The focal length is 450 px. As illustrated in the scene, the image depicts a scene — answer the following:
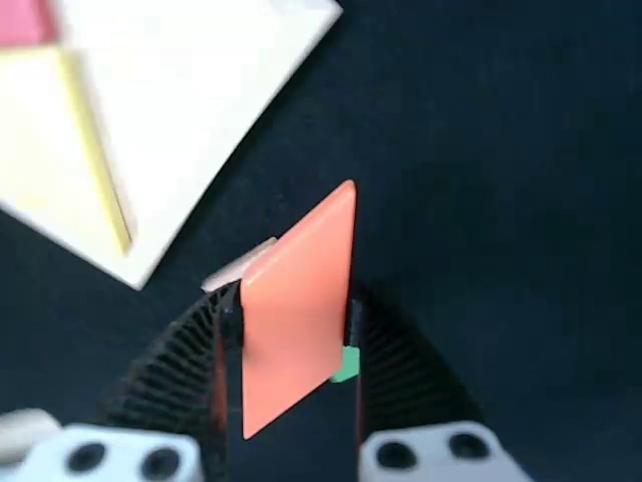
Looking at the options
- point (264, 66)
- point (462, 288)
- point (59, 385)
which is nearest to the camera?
point (264, 66)

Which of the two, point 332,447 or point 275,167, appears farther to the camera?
point 332,447

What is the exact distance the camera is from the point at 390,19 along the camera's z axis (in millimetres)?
140

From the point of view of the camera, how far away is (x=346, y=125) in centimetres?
15.4

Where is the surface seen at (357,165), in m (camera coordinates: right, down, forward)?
(0.015, -0.024, 0.161)

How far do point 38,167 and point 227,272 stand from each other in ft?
0.243

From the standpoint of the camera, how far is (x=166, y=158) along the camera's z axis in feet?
0.520

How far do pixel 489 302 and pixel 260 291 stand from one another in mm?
104

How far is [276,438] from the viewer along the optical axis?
0.224m

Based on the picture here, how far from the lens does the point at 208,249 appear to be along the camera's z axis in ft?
0.582

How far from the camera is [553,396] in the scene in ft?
0.693

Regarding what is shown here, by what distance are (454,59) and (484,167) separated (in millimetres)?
38

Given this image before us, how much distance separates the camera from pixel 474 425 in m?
0.078

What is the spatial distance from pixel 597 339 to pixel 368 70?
151mm

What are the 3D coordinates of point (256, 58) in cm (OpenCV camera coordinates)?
(-1.8, -5.4, 14.1)

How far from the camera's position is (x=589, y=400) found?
0.697ft

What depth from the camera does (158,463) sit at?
0.074 m

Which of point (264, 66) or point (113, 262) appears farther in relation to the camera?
point (113, 262)

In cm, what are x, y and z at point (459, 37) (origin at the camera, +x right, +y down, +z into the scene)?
(4.5, -6.1, 14.2)

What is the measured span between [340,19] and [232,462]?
209 millimetres

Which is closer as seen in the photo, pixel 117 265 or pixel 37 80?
pixel 37 80

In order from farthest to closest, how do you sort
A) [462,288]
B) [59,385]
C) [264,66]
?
[59,385]
[462,288]
[264,66]

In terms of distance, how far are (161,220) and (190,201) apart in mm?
15
